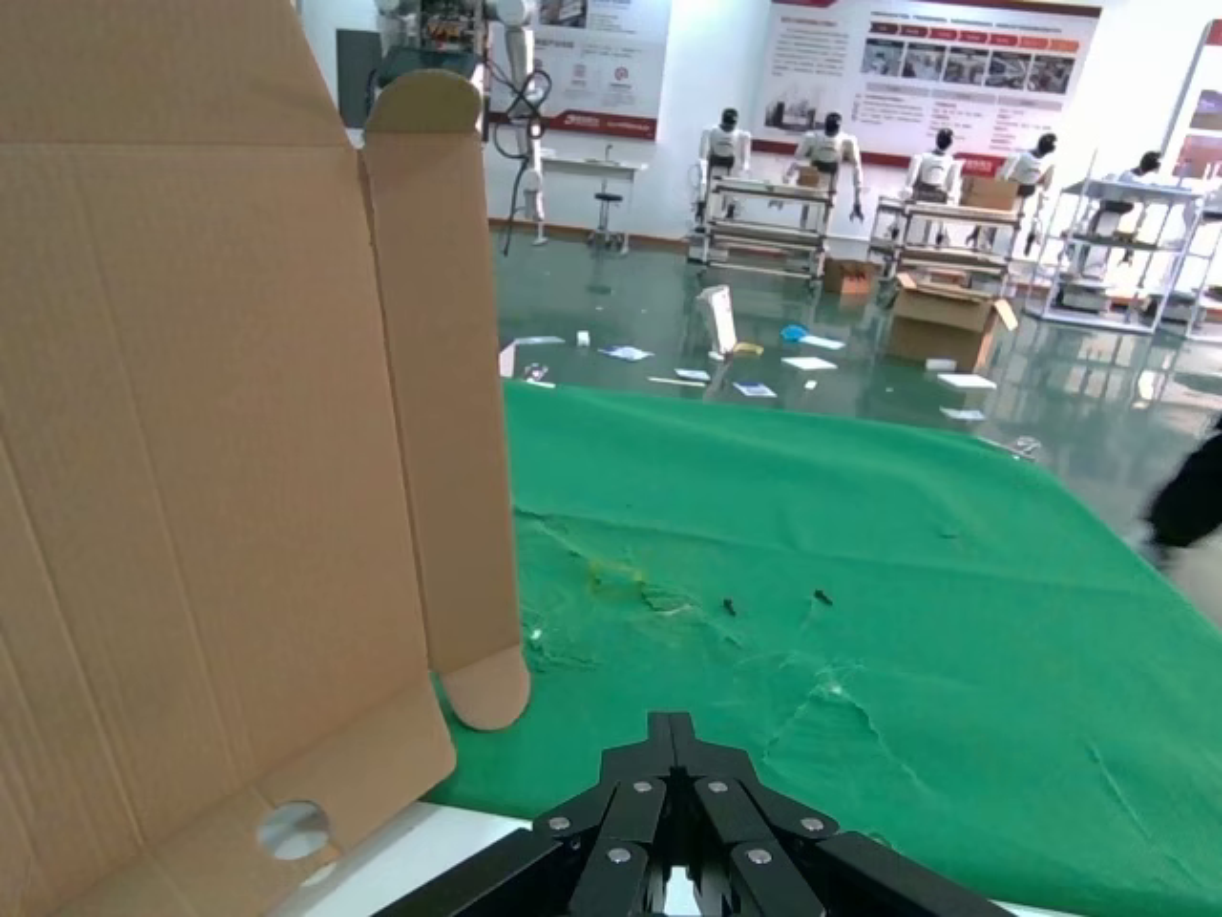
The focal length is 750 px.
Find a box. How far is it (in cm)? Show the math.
Pixel: (940, 323)
Edges: (895, 314), (991, 338)
Size in the image = √((991 − 895)² + (338 − 314)²) = 99 px
Real size ≈ 55.2 cm
Depth = focal length × real size ÷ size in the image = 750 × 55.2 ÷ 99 = 418.2 cm
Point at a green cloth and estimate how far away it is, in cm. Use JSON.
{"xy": [999, 698], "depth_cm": 41.6}
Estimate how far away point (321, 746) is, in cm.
30.2
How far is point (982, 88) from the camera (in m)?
5.597
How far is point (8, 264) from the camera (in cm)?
19.4
